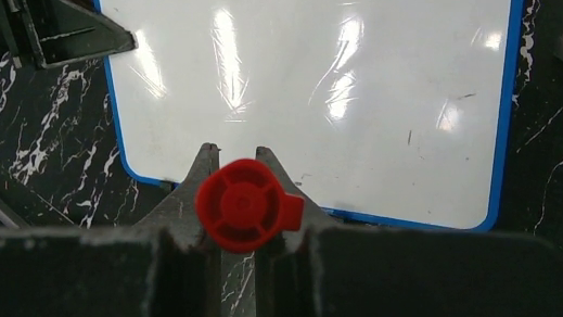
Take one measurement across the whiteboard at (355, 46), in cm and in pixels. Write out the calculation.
Real size ≈ 26.2 cm
Endpoints: (134, 33), (515, 57)
Apparent size = √((515 − 134)² + (57 − 33)²) = 382 px
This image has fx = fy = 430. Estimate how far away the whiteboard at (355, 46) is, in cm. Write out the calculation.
Depth = focal length × real size ÷ apparent size = 430 × 26.2 ÷ 382 = 29.5 cm
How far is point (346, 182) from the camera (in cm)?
29.5
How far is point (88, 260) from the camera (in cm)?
3.6
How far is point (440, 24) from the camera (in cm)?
24.1
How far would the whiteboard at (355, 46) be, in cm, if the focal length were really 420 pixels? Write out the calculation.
Depth = focal length × real size ÷ apparent size = 420 × 26.2 ÷ 382 = 28.8 cm
